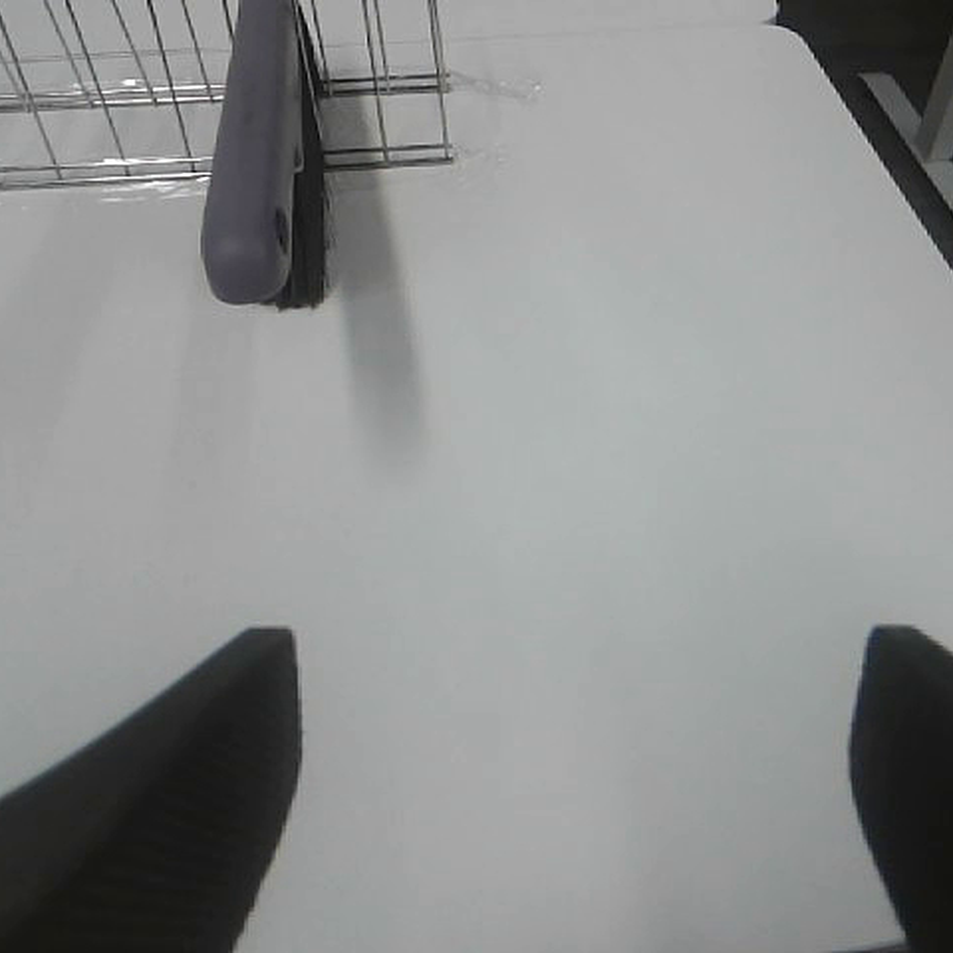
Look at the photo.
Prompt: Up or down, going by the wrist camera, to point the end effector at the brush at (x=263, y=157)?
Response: up

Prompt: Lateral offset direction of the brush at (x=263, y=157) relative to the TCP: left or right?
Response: left

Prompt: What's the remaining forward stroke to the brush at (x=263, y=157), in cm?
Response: 27.9

